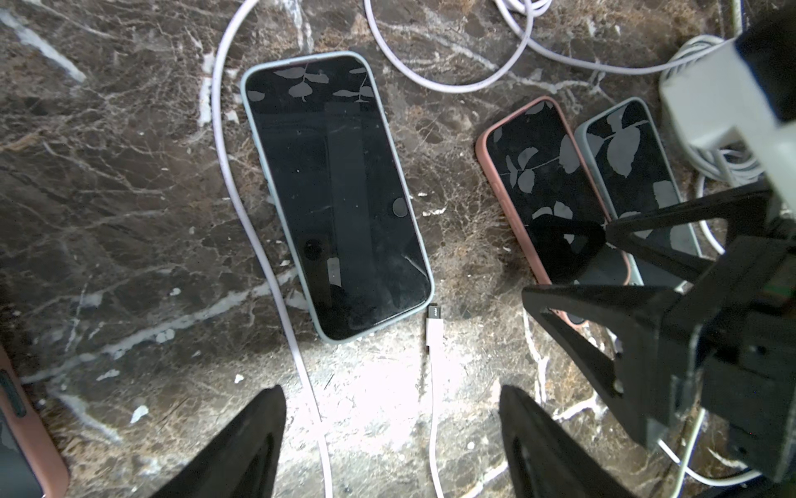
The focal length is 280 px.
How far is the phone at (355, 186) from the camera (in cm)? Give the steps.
Real size ≈ 7.5 cm
Opposite edges: (277, 210), (402, 172)
Size in pixels = √((402 − 277)² + (210 − 172)²) = 131 px
Depth = focal length × real size ÷ size in pixels = 280 × 7.5 ÷ 131 = 16.0 cm
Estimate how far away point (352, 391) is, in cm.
16.5
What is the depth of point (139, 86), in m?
0.144
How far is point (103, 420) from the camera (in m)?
0.133
